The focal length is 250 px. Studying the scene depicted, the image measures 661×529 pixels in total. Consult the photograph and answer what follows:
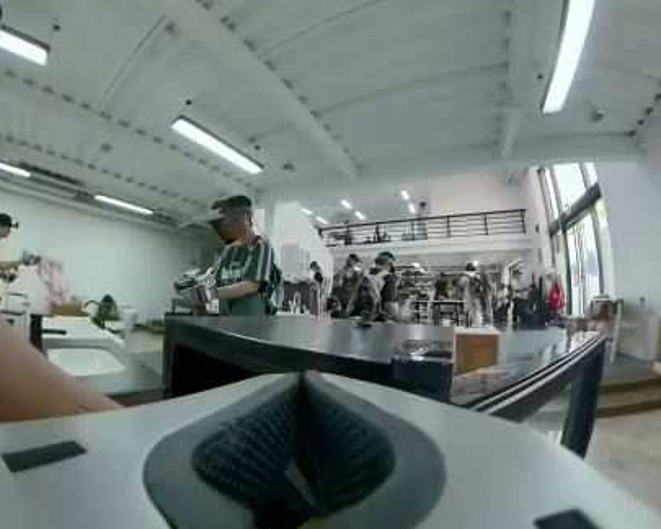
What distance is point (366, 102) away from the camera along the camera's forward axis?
221.9 cm

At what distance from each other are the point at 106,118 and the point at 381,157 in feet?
11.478

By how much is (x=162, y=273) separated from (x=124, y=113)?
3389 mm

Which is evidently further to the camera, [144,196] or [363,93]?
[144,196]

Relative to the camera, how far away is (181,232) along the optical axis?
4700mm

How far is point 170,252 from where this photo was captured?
14.827 feet

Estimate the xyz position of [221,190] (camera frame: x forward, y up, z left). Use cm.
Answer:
(377.6, 125.2, 183.3)

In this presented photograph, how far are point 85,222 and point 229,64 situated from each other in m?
4.527

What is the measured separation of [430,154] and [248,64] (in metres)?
2.577

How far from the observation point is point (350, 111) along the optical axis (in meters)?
2.357

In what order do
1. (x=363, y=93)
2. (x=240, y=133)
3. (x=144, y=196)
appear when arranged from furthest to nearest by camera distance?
(x=144, y=196) > (x=240, y=133) > (x=363, y=93)

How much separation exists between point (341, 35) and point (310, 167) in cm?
199.7

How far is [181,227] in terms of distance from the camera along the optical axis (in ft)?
15.347

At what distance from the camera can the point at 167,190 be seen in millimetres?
3556

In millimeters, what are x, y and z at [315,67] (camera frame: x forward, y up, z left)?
(1779, 1712, 89)

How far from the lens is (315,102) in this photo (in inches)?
85.91

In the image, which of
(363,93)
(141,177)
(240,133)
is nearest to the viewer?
(363,93)

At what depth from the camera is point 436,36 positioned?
1.475 m

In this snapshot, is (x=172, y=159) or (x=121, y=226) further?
(x=121, y=226)

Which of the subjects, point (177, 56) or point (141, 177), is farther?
point (141, 177)

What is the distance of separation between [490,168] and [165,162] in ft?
14.789

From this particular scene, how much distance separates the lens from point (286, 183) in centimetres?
381.0

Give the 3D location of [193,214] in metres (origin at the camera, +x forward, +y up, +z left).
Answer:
(4.401, 0.986, 2.736)
